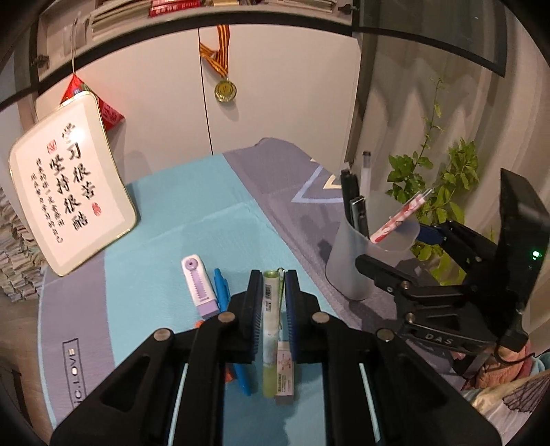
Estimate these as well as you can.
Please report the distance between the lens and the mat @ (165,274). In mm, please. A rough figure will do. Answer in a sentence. Along the camera's viewing axis, the mat @ (165,274) is 227 millimeters out.
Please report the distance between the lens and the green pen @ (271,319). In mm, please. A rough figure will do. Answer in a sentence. Along the camera's viewing axis, the green pen @ (271,319) is 117 millimeters out.
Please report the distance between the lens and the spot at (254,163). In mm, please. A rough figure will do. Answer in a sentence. Along the camera's viewing axis, the spot at (254,163) is 400 millimeters out.
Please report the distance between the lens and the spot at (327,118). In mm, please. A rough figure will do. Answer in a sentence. Along the camera's viewing axis, the spot at (327,118) is 670 millimeters out.
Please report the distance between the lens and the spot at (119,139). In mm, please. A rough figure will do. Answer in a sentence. Along the camera's viewing axis, the spot at (119,139) is 429 millimeters out.
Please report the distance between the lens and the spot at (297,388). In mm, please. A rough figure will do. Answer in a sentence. Along the camera's viewing axis, the spot at (297,388) is 146 millimeters out.
